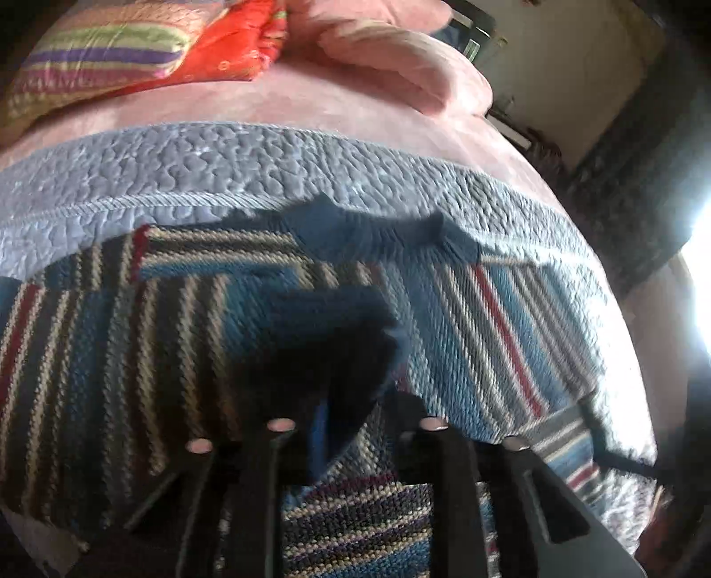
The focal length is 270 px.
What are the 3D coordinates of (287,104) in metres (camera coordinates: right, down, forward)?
(-0.106, -0.304, 0.330)

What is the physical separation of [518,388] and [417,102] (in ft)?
1.954

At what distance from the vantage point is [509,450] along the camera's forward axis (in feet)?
0.203

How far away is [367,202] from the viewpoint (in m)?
0.264

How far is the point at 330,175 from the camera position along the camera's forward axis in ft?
0.869

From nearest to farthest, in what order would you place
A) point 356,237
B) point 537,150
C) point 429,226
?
point 356,237 < point 429,226 < point 537,150

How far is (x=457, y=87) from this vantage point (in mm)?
430

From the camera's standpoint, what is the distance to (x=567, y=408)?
0.687ft

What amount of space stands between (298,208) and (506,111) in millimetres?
1950

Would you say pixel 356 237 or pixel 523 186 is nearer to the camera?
pixel 356 237

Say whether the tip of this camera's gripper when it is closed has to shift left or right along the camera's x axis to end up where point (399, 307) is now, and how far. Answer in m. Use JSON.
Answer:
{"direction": "right", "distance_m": 0.031}

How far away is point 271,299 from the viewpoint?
16.4cm

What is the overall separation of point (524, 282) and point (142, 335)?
362 millimetres

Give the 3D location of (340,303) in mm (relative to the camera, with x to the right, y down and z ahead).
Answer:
(-11, 2, 175)

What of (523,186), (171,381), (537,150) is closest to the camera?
(171,381)

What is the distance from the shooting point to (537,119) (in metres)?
1.323

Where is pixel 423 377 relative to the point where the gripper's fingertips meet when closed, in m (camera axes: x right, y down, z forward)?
(0.046, 0.017, 0.047)

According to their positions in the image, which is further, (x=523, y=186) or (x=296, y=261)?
(x=523, y=186)

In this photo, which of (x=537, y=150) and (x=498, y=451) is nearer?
(x=498, y=451)

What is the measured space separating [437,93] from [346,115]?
25.2cm

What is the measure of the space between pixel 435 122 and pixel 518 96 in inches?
58.81

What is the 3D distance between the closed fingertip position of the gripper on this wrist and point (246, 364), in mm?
63

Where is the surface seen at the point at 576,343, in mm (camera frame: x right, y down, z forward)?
(282, 54, 261)

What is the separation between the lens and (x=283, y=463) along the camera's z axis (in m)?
0.065

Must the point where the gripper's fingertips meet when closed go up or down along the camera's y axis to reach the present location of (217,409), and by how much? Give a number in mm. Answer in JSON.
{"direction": "down", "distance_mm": 23}

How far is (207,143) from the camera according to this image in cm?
23.0

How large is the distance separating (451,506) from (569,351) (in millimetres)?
311
